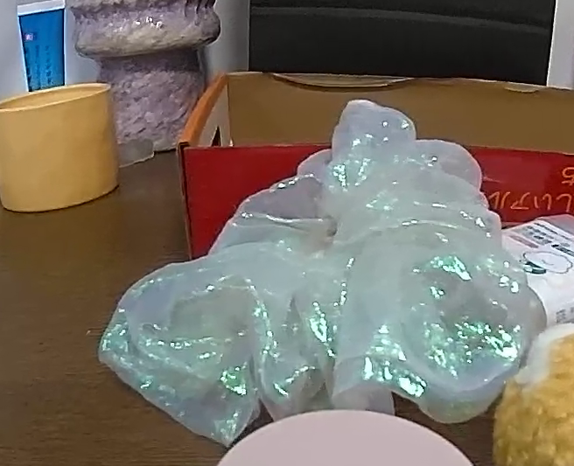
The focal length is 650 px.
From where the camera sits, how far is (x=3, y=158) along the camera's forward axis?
0.436 metres

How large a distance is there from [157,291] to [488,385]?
11.4 cm

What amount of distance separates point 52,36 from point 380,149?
435 millimetres

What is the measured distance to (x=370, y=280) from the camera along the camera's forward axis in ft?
0.603

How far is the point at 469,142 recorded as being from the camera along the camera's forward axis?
0.521m

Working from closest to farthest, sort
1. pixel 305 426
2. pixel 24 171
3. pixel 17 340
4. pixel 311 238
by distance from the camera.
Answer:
pixel 305 426 < pixel 311 238 < pixel 17 340 < pixel 24 171

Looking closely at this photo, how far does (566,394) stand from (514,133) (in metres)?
0.410

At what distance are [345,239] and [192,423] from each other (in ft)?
0.264

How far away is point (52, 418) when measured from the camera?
0.739 ft

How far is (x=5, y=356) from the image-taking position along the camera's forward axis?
0.882 feet

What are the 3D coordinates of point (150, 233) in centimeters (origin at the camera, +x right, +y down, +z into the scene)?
(-8.3, -0.2, 39.5)

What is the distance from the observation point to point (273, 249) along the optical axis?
0.211 m

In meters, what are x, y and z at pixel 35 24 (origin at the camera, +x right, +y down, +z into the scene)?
(-0.230, -0.200, 0.552)

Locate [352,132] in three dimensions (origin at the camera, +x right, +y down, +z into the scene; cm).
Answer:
(2.4, -3.9, 24.7)

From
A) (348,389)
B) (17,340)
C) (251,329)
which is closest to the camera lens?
(348,389)

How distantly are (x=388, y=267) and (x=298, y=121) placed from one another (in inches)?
13.49

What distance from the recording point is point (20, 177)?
43.6cm

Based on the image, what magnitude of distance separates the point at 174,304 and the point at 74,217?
0.246 metres

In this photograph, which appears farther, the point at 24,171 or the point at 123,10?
the point at 123,10

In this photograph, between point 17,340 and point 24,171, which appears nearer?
point 17,340

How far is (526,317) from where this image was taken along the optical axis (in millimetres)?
182

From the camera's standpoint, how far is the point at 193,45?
0.555 meters

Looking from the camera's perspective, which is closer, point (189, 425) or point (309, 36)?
point (189, 425)
